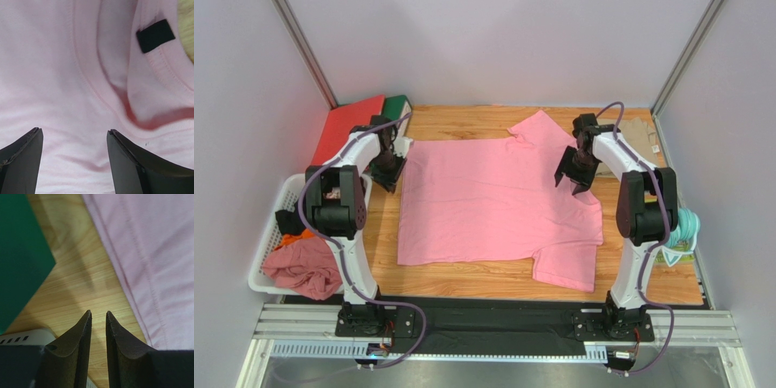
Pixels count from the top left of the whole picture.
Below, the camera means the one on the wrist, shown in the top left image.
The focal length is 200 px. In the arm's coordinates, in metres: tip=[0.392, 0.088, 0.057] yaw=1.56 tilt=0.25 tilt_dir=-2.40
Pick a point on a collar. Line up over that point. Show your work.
Collar: at (178, 113)
Spot straight below the gripper: (81, 101)
Gap right in the image ≈ 0.081 m
Gap up in the image ≈ 0.004 m
Image right, in the arm's axes = (cos(yaw), sin(yaw)) = (cos(1.56), sin(1.56)) = (0.011, 1.000)
Image up, in the arm's axes = (-sin(yaw), cos(yaw)) = (-1.000, 0.011)
Move = gap right × image right + gap up × image up = 0.081 × (0.011, 1.000) + 0.004 × (-1.000, 0.011) = (-0.003, 0.081) m
New position = tip + move = (0.392, 0.088) + (-0.003, 0.081) = (0.389, 0.169) m
Distance to move = √((-0.003)² + 0.081²) = 0.081 m
Lined up to begin with (within 0.02 m)? 0.081 ≥ 0.02, so no
